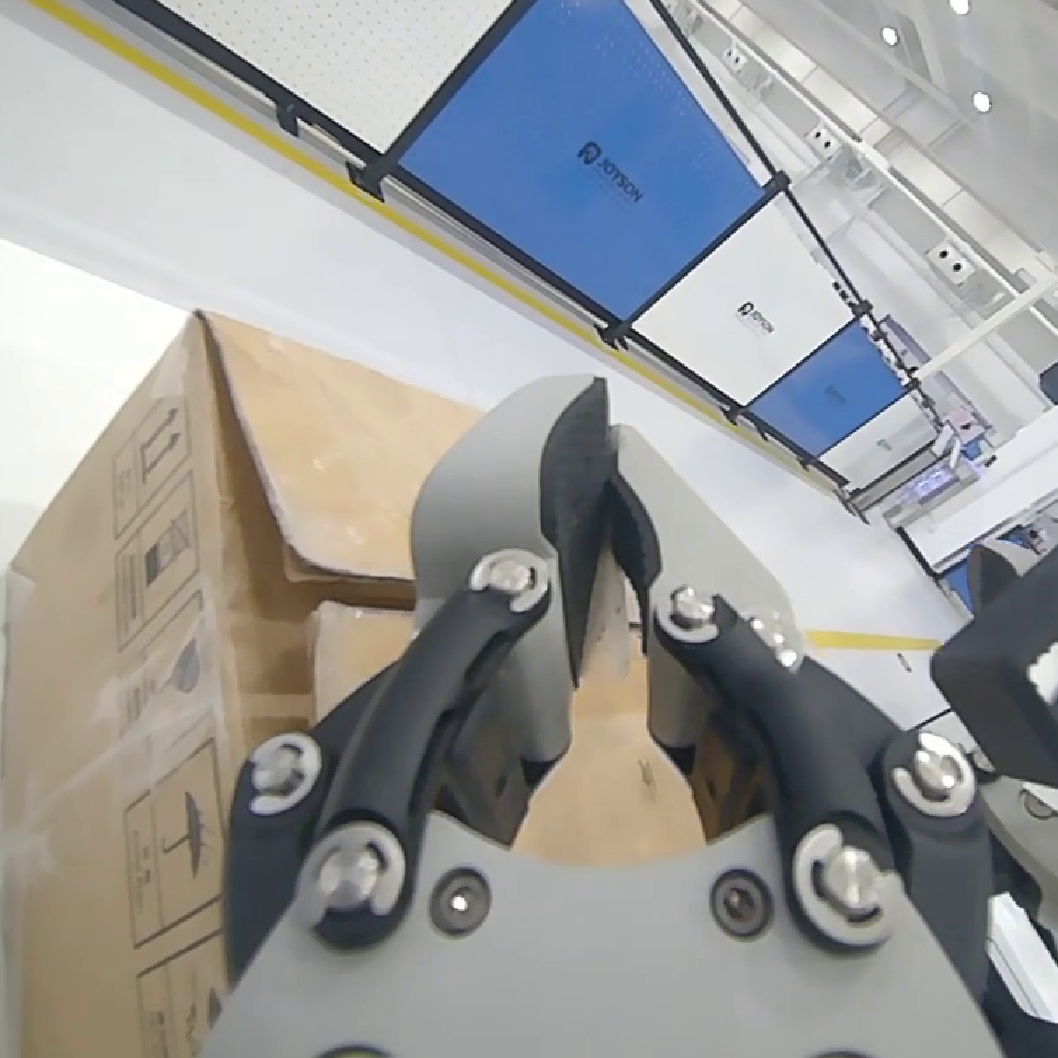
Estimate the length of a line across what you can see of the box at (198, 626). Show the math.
True size ≈ 22.0 cm
Opposite edges: (14, 991), (334, 358)
Apparent size = √((334 − 14)² + (991 − 358)²) = 709 px
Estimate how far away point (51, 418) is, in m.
0.322
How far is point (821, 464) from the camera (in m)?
5.523
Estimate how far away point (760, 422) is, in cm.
461.6
